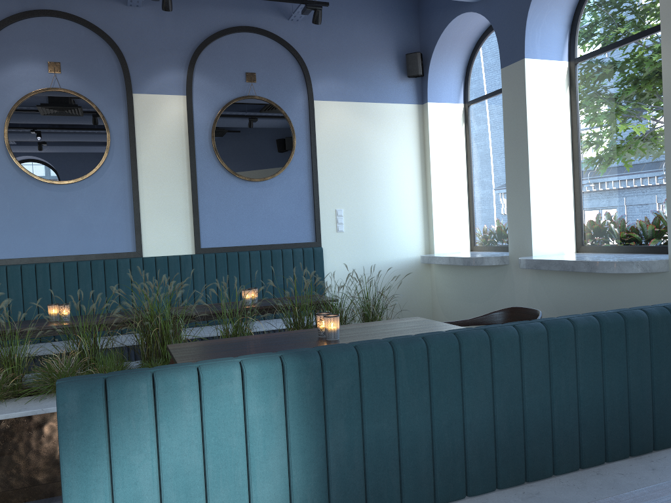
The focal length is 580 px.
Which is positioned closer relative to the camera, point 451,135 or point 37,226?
point 37,226

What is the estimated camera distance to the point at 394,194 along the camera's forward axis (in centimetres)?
641

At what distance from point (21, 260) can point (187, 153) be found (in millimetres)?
1740

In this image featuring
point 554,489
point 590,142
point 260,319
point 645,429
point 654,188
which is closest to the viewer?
point 554,489

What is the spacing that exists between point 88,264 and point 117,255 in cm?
27

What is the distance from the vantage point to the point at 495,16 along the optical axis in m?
5.26

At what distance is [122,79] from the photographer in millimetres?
5383

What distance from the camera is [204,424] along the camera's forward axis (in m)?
1.47

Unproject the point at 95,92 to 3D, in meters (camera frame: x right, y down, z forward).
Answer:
(-2.19, -1.45, 5.30)

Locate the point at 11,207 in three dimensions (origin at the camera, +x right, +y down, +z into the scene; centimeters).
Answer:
(-282, -39, 506)

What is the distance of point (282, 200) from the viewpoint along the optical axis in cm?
594

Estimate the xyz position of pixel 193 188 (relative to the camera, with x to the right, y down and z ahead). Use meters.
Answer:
(-1.37, -0.60, 5.60)

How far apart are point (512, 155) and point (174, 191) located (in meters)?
3.15

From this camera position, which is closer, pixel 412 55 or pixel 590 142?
pixel 590 142

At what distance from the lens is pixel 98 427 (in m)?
1.37

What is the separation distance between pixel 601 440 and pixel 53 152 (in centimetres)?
492

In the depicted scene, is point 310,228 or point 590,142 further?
point 310,228

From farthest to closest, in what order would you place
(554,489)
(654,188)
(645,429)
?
(654,188)
(645,429)
(554,489)

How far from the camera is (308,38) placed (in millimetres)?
6034

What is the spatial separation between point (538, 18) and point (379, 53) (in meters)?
1.90

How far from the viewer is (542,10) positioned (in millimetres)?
4885

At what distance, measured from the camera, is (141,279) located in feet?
17.7

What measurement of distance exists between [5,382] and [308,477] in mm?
2279
